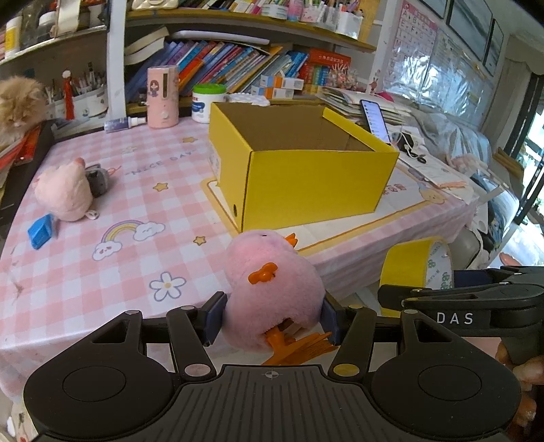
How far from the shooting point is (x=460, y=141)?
165.6cm

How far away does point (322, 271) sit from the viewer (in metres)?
0.33

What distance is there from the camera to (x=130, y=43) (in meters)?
0.48

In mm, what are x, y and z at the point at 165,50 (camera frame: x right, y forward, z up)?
(-321, 556, 547)

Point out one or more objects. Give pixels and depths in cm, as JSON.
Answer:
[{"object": "small grey toy", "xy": [99, 179], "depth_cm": 32.9}, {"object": "yellow tape roll", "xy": [418, 272], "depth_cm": 17.0}, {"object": "pink plush chick", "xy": [272, 289], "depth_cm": 11.4}, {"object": "pink checked tablecloth", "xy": [102, 265], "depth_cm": 25.4}, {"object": "pale pink plush", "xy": [65, 194], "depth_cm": 25.3}]

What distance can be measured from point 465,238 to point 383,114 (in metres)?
0.55

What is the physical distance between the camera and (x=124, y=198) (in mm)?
350

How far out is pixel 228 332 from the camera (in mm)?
116

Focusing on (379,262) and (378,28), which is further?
(378,28)

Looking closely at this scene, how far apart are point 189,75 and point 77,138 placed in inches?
15.01

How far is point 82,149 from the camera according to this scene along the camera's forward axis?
46.1cm

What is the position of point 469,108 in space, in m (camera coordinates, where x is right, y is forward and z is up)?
(2.244, 1.992, 1.449)

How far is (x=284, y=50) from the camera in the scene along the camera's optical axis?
30.14 inches

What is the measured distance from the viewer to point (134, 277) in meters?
0.25

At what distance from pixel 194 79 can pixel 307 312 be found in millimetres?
802

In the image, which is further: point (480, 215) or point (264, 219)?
point (480, 215)

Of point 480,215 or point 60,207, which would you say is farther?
point 480,215

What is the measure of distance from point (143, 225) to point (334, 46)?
3.944 feet
